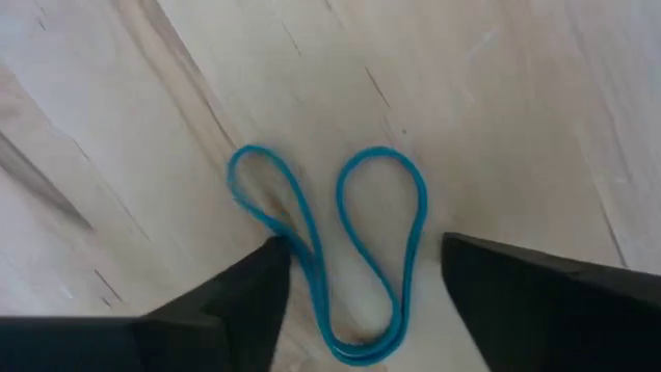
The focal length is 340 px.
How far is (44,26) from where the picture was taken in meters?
0.08

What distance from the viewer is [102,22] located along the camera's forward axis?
0.08 metres

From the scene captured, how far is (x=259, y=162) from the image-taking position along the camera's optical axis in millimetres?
89

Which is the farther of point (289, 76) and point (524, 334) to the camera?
point (289, 76)

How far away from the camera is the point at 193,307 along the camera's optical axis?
6.2 centimetres

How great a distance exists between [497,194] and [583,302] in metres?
0.04

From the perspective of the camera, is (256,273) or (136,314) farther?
(136,314)

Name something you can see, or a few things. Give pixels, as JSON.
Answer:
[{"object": "loose teal rubber band", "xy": [317, 244]}]

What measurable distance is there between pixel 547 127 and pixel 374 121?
46 mm

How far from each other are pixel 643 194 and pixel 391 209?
0.236 feet

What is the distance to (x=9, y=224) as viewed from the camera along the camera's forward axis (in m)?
0.09

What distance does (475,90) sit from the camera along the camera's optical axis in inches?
3.34

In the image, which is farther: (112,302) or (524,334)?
(112,302)

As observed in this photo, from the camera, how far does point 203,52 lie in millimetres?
81

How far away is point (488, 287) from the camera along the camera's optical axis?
2.97 inches

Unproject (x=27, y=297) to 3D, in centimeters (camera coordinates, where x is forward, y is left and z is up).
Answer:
(9.5, 8.6, -3.2)

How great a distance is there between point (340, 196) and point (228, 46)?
47 millimetres

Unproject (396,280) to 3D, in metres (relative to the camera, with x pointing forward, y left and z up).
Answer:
(0.100, -0.020, -0.028)
